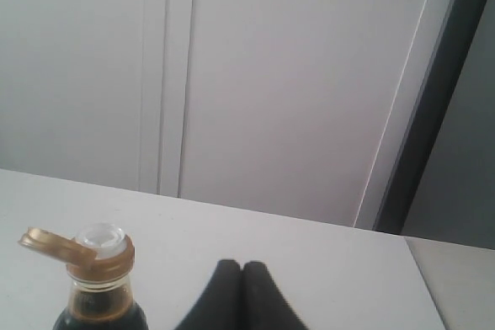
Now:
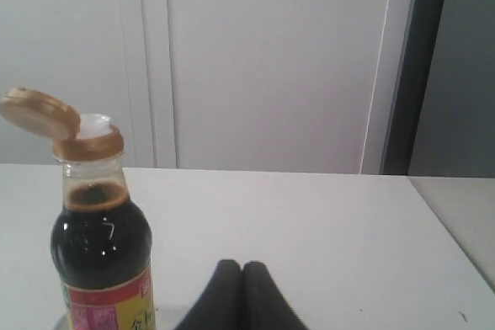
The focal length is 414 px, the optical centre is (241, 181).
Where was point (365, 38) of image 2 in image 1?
[381, 80]
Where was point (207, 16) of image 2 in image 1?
[227, 37]
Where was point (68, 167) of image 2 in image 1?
[78, 283]
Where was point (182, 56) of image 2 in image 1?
[197, 73]
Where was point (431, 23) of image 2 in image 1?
[448, 76]
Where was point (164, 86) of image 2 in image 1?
[176, 99]
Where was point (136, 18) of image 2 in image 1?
[157, 29]
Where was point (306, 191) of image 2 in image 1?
[303, 241]
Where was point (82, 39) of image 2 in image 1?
[99, 43]
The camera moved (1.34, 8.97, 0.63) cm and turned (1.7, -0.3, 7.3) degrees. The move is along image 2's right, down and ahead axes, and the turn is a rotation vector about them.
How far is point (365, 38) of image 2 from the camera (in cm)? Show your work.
Match in image 1: (381, 80)
Lens distortion: small
With the camera's turn undone = (381, 80) rotated by (-1.7, 0.3, -7.3) degrees = (369, 76)
Disparity in y = 76 - 38 = 38 px
Pixels from centre = 76 - 181 = -105 px
Depth = (focal length * move down - pixels from centre * move ahead) / disparity = (414 * 8.97 - (-105) * 0.63) / 38 = (3713.58 - (-66.15)) / 38 = 3779.73 / 38 = 99.5 cm
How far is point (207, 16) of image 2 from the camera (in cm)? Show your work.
Match in image 1: (227, 37)
Lens distortion: small
With the camera's turn undone = (227, 37) rotated by (-1.7, 0.3, -7.3) degrees = (212, 53)
Disparity in y = 53 - 16 = 37 px
Pixels from centre = 53 - 181 = -128 px
Depth = (focal length * move down - pixels from centre * move ahead) / disparity = (414 * 8.97 - (-128) * 0.63) / 37 = (3713.58 - (-80.64)) / 37 = 3794.22 / 37 = 102.5 cm
